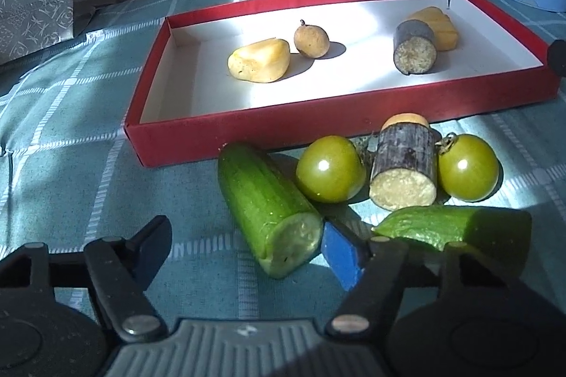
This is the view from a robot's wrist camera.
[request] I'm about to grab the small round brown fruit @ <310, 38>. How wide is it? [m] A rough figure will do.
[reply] roughly 0.03 metres
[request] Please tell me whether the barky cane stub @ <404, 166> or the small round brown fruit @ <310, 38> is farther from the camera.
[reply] the small round brown fruit
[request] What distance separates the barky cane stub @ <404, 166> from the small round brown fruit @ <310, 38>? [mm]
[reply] roughly 155 millimetres
